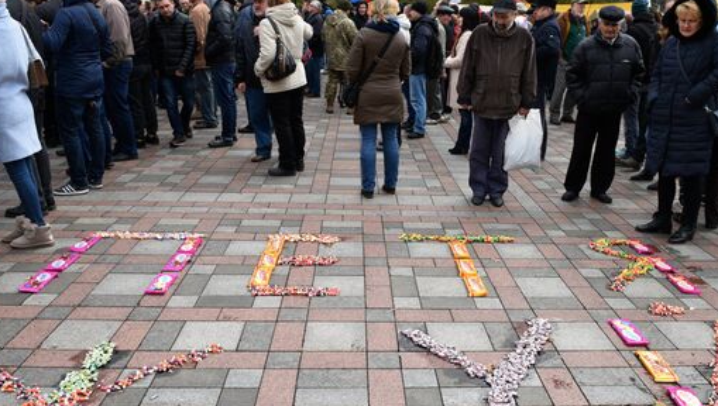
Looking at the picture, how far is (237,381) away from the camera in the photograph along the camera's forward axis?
3.51 m

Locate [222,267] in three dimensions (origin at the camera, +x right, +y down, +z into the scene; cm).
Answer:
(-103, 48, 508)

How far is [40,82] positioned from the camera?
5.83m

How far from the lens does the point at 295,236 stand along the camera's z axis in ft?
18.9

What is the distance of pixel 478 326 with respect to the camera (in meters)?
4.12

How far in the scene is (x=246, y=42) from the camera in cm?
795

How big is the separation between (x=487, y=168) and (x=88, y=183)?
4228mm

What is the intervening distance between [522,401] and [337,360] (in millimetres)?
1025

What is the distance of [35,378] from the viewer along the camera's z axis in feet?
11.6

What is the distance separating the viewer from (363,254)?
536 centimetres

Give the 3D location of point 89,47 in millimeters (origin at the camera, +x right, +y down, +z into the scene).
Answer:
(-2698, -1565, 6780)

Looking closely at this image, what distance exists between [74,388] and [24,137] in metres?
2.65

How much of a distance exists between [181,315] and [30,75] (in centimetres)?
282

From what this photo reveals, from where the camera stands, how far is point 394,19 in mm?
6507

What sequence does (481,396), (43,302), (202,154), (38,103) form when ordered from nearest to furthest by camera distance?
(481,396), (43,302), (38,103), (202,154)

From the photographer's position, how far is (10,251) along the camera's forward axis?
5.38 m

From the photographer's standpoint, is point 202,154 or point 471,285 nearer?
point 471,285

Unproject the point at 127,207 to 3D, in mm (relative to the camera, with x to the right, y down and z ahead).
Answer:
(-2251, 47, 6593)

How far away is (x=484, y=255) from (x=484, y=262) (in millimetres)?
171

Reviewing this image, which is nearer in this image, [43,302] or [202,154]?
[43,302]

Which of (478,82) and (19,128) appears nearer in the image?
(19,128)

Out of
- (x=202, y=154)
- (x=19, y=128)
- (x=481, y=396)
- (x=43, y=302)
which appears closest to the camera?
(x=481, y=396)

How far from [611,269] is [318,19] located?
10.5 m
